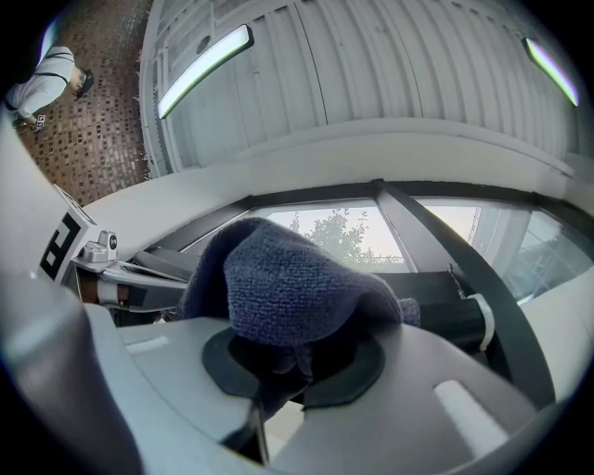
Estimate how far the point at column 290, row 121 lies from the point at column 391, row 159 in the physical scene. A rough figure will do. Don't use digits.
eight hundred fourteen millimetres
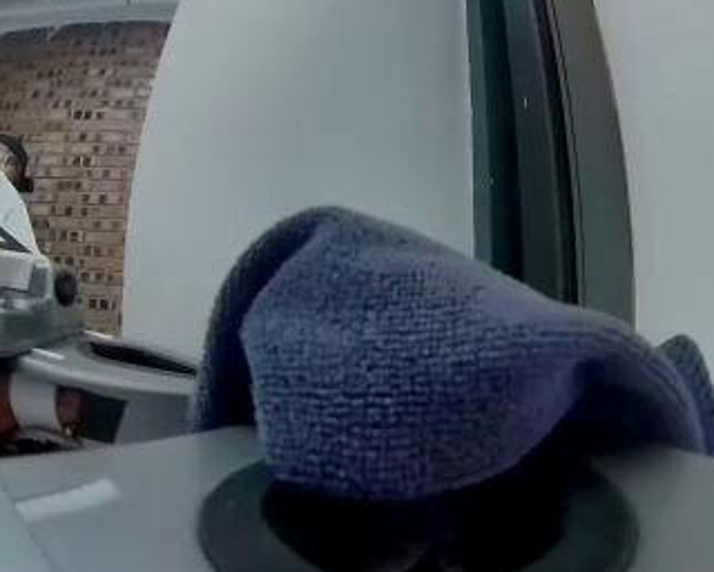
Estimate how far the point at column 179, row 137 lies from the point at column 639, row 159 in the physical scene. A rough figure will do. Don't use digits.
three hundred fifty-one millimetres
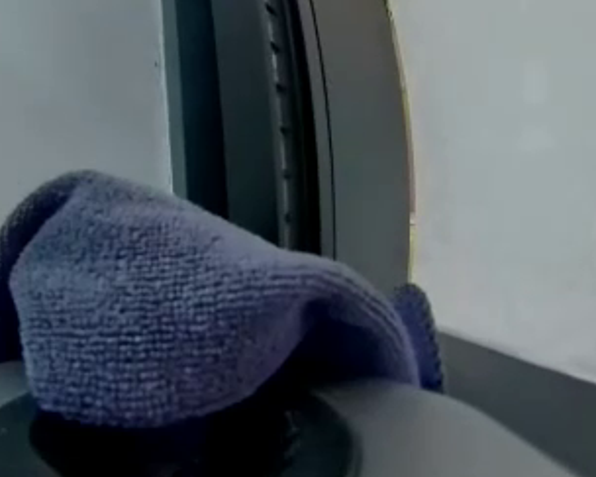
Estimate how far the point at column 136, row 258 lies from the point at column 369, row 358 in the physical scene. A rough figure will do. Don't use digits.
sixty-nine millimetres
